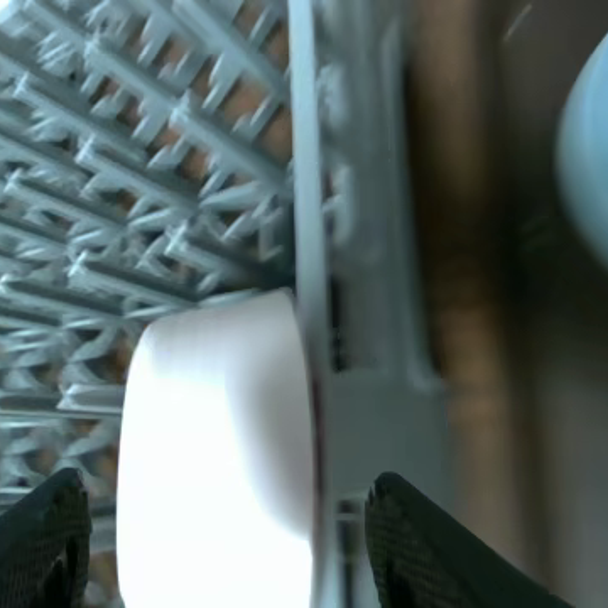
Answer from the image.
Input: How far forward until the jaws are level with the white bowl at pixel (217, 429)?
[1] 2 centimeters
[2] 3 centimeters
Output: 2
